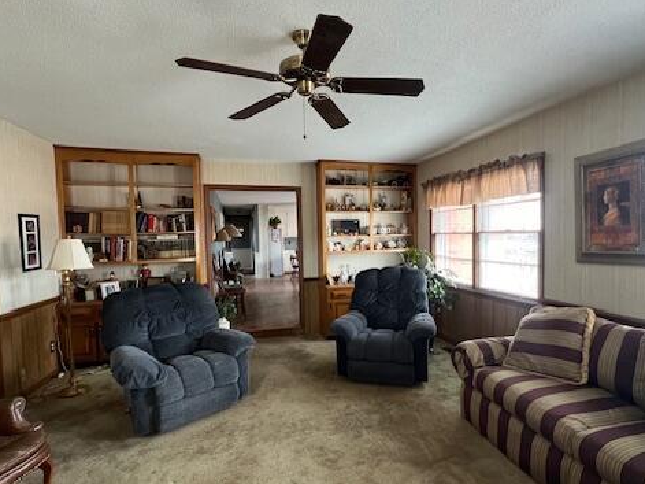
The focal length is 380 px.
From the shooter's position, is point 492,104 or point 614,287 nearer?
point 614,287

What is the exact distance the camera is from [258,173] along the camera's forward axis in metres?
5.43

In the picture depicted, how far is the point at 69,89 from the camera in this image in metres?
2.89

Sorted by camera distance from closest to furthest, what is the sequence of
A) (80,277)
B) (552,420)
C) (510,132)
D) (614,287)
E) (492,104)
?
(552,420), (614,287), (492,104), (510,132), (80,277)

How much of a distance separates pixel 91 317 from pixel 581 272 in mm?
4956

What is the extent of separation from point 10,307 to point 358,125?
3583 mm

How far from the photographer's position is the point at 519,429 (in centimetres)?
216

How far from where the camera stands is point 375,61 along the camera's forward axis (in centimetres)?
237

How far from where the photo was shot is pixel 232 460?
95.6 inches

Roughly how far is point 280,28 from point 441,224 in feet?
12.0

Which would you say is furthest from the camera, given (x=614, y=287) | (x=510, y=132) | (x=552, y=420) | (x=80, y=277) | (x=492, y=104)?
(x=80, y=277)

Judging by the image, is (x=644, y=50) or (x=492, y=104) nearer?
(x=644, y=50)

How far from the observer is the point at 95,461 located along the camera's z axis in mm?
2511

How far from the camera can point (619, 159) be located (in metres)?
2.60

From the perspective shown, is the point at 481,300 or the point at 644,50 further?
the point at 481,300

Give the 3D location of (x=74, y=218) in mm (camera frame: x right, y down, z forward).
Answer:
(-2906, -262, 4734)

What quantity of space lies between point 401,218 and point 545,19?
155 inches

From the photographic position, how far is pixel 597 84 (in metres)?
2.69

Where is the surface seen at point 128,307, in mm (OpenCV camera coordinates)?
(-1622, 562, 3311)

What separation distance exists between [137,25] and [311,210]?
3709mm

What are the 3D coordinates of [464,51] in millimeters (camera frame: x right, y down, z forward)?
(848, -1117, 2245)

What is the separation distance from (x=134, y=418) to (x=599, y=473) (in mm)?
2849

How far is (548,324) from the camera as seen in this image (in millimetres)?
2504
